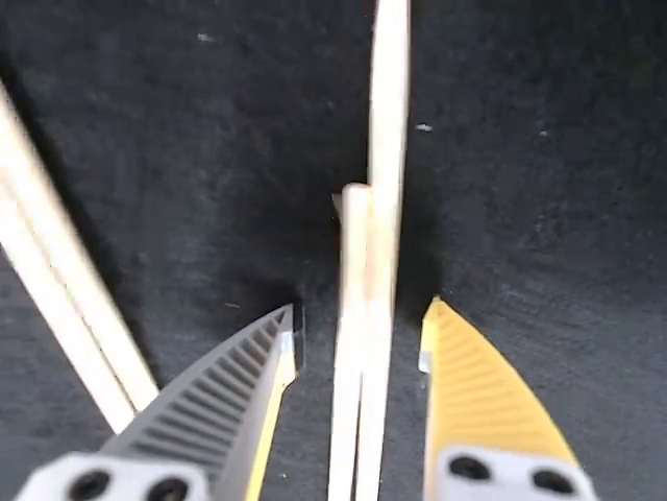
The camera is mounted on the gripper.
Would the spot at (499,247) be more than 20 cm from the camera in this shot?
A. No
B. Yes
A. No
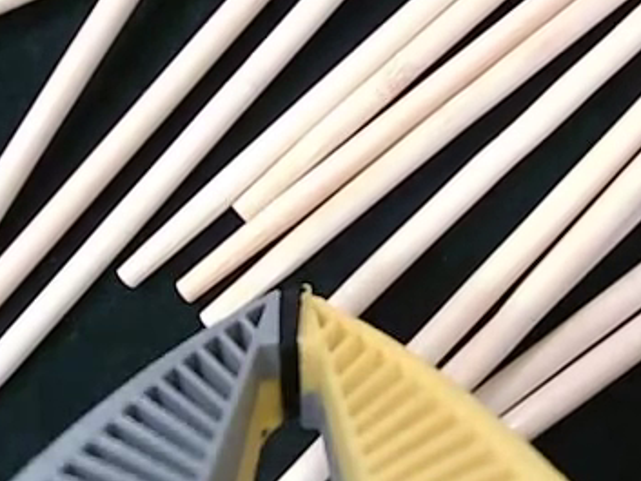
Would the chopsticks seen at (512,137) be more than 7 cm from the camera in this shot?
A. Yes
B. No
A. Yes
